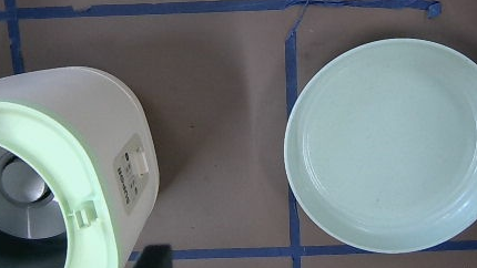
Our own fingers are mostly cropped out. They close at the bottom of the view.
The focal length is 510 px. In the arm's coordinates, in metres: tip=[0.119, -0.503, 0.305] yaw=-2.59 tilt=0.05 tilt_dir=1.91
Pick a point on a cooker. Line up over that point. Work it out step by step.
Cooker: pixel (97, 134)
Spot straight below the gripper: (305, 90)
Gap right in the picture ~ -0.140 m
Gap up in the picture ~ -0.008 m
Picture right, in the arm's axes = (cos(yaw), sin(yaw)) = (cos(-2.59), sin(-2.59)) = (-0.852, -0.524)
Picture up, in the arm's axes = (-sin(yaw), cos(yaw)) = (0.524, -0.852)
Move = gap right * picture right + gap up * picture up = -0.140 * (-0.852, -0.524) + (-0.008) * (0.524, -0.852) = (0.115, 0.080) m
New position = tip + move = (0.119, -0.503) + (0.115, 0.080) = (0.234, -0.423) m
Distance to move = sqrt(0.115**2 + 0.080**2) = 0.140 m
Lined up before moving (within 0.02 m)? 0.140 >= 0.02, so no
